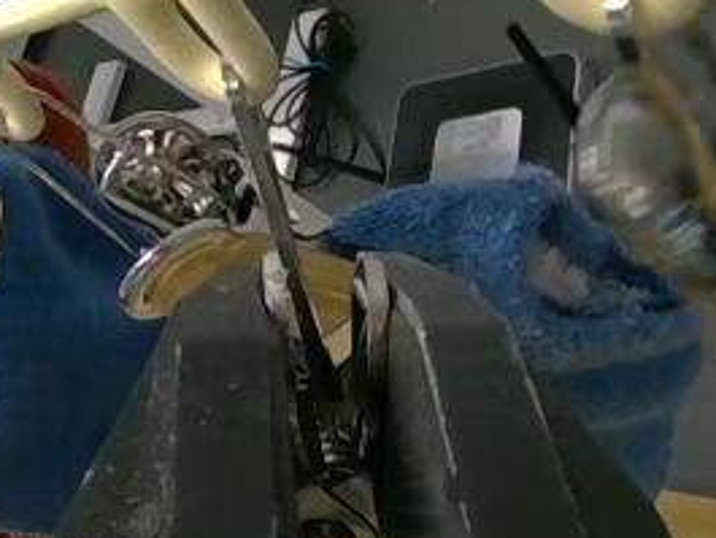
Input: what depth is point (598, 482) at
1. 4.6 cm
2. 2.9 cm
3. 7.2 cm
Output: 3
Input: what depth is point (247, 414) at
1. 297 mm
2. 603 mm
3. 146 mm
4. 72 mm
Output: 4
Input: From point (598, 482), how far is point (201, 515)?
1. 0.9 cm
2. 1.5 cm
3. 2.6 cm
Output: 3
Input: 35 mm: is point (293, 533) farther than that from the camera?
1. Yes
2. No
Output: 1
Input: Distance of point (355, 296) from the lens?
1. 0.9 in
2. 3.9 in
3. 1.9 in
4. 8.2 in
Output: 2
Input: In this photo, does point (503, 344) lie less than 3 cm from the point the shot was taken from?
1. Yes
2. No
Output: 2
